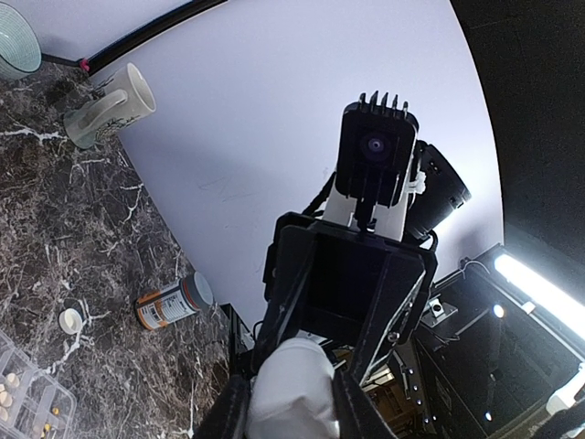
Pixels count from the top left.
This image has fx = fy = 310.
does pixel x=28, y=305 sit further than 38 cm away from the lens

no

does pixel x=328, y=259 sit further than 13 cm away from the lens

yes

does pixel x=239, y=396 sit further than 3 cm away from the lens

yes

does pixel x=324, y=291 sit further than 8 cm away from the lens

yes

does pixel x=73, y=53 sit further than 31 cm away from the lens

yes

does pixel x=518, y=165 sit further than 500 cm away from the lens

no

